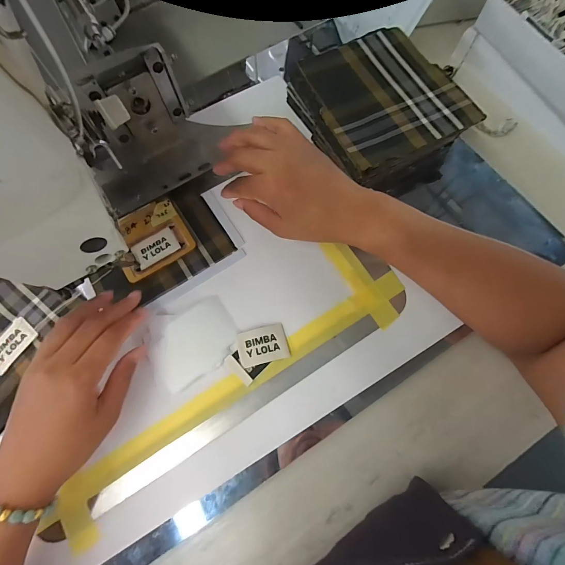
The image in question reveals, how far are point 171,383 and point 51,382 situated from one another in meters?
0.095

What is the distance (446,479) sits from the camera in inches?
10.77

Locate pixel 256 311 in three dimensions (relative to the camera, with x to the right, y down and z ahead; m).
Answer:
(-0.027, 0.030, 0.314)

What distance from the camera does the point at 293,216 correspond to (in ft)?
0.877

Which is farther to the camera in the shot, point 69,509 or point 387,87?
point 387,87

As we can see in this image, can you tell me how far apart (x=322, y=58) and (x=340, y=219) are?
0.761ft

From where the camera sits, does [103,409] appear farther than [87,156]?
Yes

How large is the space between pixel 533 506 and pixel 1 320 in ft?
1.550

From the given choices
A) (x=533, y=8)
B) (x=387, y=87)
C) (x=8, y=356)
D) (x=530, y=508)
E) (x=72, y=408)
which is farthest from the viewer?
(x=533, y=8)

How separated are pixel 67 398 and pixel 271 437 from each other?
170mm

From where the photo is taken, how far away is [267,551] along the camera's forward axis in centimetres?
27.0

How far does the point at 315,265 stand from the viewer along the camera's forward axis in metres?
0.321

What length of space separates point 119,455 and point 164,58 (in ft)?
1.231

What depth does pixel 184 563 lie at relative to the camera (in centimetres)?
26.9

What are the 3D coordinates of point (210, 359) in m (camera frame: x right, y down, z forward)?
(-0.070, 0.076, 0.296)

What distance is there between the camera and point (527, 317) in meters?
0.252

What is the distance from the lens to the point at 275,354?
0.295m

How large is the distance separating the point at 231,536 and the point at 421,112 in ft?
1.521

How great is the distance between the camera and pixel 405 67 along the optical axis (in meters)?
0.349

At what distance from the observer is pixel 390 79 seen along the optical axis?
34.4cm

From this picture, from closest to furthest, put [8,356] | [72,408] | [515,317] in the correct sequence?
[72,408] → [515,317] → [8,356]

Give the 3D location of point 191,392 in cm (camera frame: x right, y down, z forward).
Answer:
(-8.7, 10.5, 28.7)
